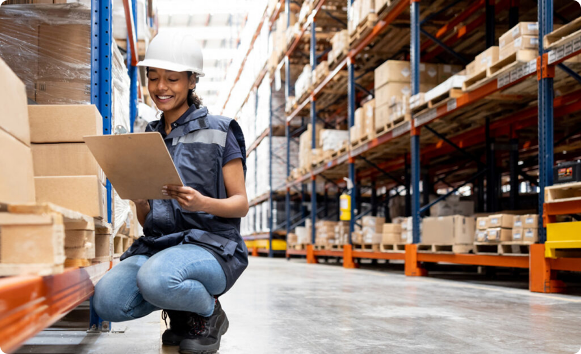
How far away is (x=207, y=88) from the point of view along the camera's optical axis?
3341 cm

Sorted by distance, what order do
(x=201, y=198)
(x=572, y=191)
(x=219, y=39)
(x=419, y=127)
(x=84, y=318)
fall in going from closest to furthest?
1. (x=201, y=198)
2. (x=84, y=318)
3. (x=572, y=191)
4. (x=419, y=127)
5. (x=219, y=39)

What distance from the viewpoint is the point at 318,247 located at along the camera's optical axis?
12.8m

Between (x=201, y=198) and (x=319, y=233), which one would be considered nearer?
(x=201, y=198)

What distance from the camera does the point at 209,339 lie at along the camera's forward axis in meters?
2.41

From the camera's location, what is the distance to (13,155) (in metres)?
1.54

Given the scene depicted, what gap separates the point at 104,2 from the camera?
9.48 ft

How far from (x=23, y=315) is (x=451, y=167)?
11907 mm

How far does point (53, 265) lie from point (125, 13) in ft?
11.8

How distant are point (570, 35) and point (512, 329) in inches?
111

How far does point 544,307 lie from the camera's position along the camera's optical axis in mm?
4230

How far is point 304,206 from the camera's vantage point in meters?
16.4

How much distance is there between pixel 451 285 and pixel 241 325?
376 cm

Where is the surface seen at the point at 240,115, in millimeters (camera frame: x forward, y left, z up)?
(22312, 1933, 2408)

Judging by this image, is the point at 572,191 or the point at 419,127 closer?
the point at 572,191

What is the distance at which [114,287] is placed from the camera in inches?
89.0

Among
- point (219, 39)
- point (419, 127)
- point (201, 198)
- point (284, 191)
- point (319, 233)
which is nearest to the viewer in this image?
point (201, 198)

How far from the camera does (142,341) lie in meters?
2.73

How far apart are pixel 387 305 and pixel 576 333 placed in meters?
1.51

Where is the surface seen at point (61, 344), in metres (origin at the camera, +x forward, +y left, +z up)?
(2.66, 1.06, -0.78)

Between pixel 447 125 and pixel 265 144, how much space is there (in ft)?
27.5

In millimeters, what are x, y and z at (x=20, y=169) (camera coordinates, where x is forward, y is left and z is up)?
(1603, 755, 21)

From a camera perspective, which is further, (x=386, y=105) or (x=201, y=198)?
(x=386, y=105)
